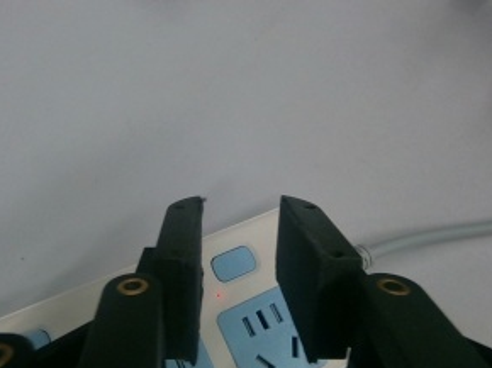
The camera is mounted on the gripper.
* **the small blue switch overall length:** 19 mm.
* **estimated width of the small blue switch:** 11 mm.
* **the small blue switch camera depth:** 157 mm.
